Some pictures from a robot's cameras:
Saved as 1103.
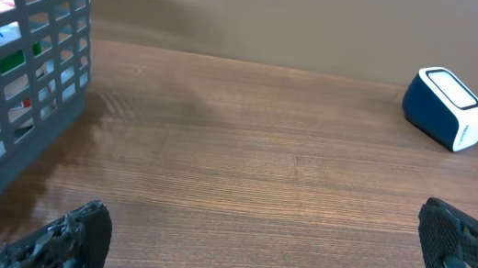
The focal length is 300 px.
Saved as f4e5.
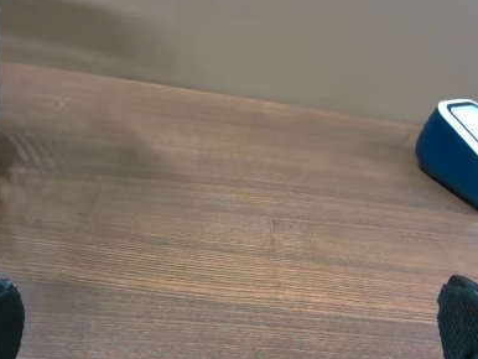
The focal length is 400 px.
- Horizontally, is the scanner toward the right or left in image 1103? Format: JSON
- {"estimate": "right"}
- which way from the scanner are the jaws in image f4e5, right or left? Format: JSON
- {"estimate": "left"}
